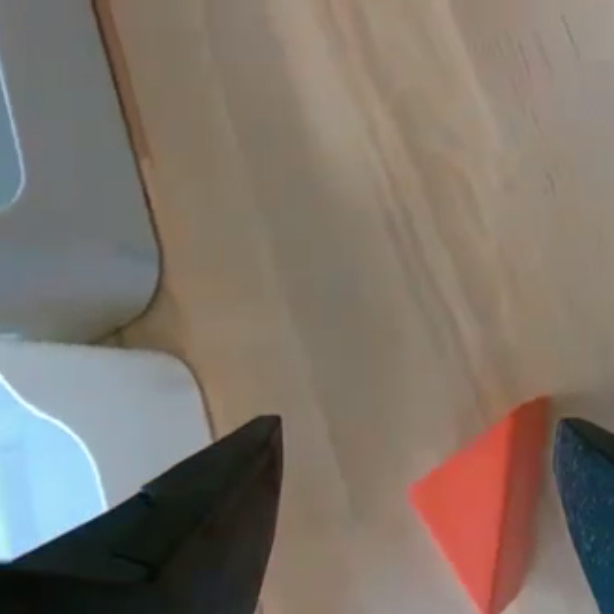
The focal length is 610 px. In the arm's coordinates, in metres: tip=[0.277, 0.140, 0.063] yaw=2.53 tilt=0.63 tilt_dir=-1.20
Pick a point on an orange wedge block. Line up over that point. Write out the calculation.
Orange wedge block: at (489, 506)
Going straight down, the gripper lands at: (514, 418)
Gap right in the image: about -0.006 m
Gap up in the image: about -0.023 m
Image right, in the arm's axes = (cos(yaw), sin(yaw)) = (cos(2.53), sin(2.53)) = (-0.819, 0.574)
Image up, in the arm's axes = (-sin(yaw), cos(yaw)) = (-0.574, -0.819)
Move = gap right * image right + gap up * image up = -0.006 * (-0.819, 0.574) + (-0.023) * (-0.574, -0.819) = (0.018, 0.015) m
Target = tip + move = (0.277, 0.140) + (0.018, 0.015) = (0.295, 0.155) m
Length of the move = sqrt(0.018^2 + 0.015^2) = 0.023 m
Lined up before moving (within 0.02 m)? 0.023 >= 0.02, so no
